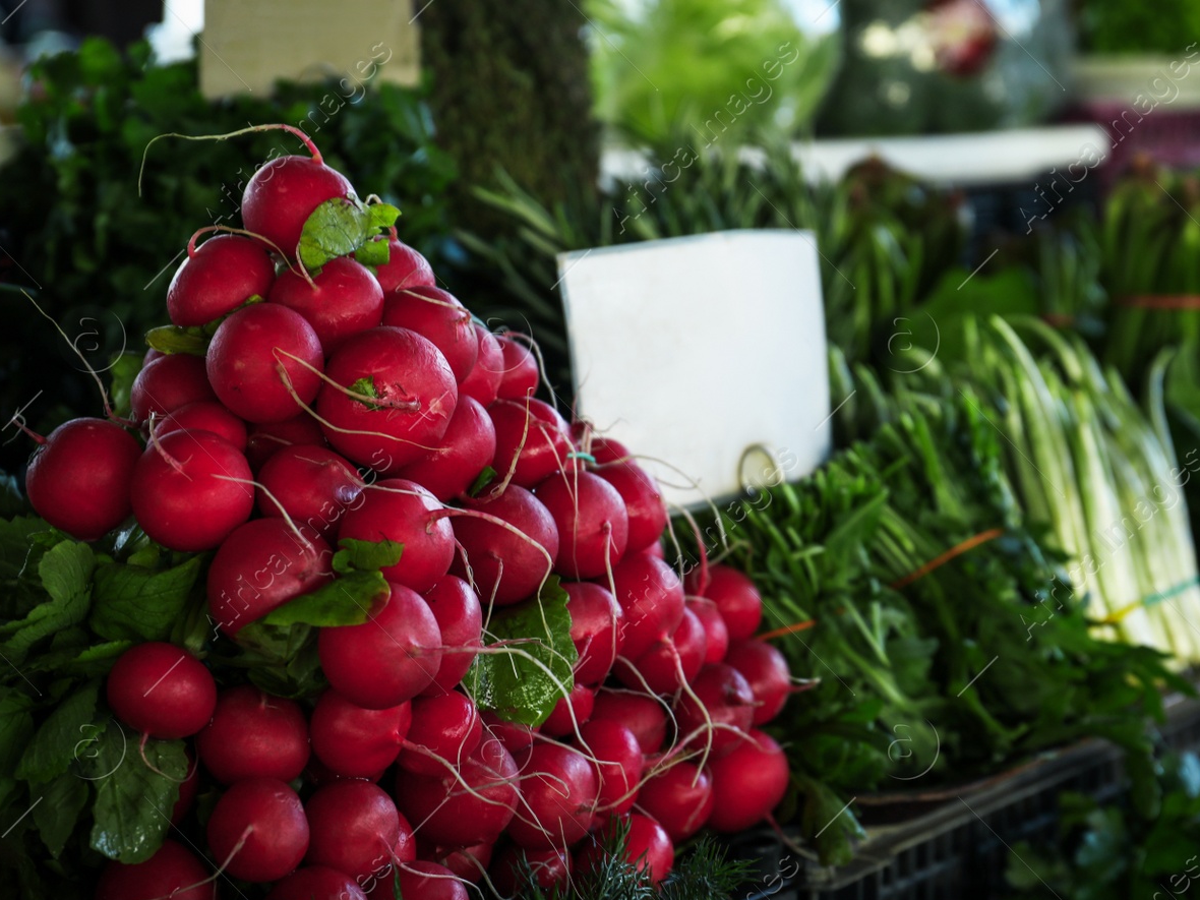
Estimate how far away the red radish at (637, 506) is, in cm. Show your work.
Endpoints: (617, 462), (650, 546)
Actual size ≈ 2.5 cm
Size in the image = √((650 - 617)² + (546 - 462)²) = 90 px
Focal length ≈ 2940 px
Depth = focal length · actual size / size in the image = 2940 · 2.5 / 90 = 81.7 cm
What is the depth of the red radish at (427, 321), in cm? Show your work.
Endpoints: (386, 294), (474, 364)
Actual size ≈ 2.9 cm
Size in the image = √((474 - 386)² + (364 - 294)²) = 112 px
Depth = focal length · actual size / size in the image = 2940 · 2.9 / 112 = 76.1 cm
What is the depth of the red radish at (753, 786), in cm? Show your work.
Endpoints: (750, 730), (750, 826)
Actual size ≈ 2.7 cm
Size in the image = 826 - 730 = 96 px
Depth = focal length · actual size / size in the image = 2940 · 2.7 / 96 = 82.7 cm
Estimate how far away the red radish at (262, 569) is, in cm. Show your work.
Endpoints: (210, 612), (328, 544)
Actual size ≈ 3.4 cm
Size in the image = √((328 - 210)² + (612 - 544)²) = 136 px
Depth = focal length · actual size / size in the image = 2940 · 3.4 / 136 = 73.5 cm
